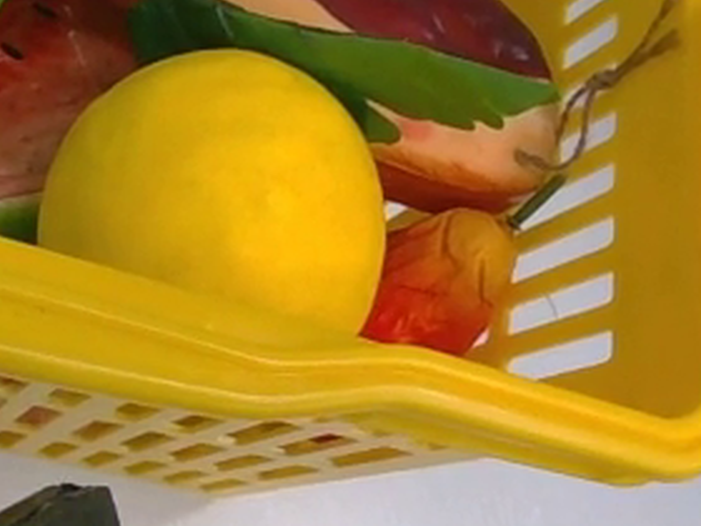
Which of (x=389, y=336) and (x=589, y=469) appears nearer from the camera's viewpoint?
(x=589, y=469)

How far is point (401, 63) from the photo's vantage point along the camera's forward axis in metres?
0.241

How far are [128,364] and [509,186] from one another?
0.146 meters

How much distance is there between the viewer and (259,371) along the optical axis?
17.6cm

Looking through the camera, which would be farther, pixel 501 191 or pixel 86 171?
pixel 501 191

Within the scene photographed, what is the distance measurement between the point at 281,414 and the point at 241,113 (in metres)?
0.077

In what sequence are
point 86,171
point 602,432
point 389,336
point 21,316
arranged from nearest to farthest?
point 21,316 < point 602,432 < point 86,171 < point 389,336

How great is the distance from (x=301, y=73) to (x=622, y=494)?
0.327 metres

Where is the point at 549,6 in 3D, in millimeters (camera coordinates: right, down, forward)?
(59, -75, 326)

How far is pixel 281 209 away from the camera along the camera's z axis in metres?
0.225

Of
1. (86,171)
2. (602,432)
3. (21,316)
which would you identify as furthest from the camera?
(86,171)

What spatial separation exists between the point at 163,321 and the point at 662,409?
0.372 feet

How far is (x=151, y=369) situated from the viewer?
6.65 inches

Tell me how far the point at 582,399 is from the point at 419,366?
0.118 feet

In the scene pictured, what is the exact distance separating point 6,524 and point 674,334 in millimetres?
158

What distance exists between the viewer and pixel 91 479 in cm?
39.3

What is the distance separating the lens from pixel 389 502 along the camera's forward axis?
1.469 feet

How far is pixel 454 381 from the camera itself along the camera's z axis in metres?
0.192

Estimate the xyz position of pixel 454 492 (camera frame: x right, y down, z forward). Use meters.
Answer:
(0.044, 0.100, 0.464)

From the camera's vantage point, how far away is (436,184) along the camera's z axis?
284 mm

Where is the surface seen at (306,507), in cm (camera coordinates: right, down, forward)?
(-1.8, 9.9, 43.1)

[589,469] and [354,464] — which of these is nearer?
[589,469]

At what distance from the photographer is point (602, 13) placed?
0.992 feet
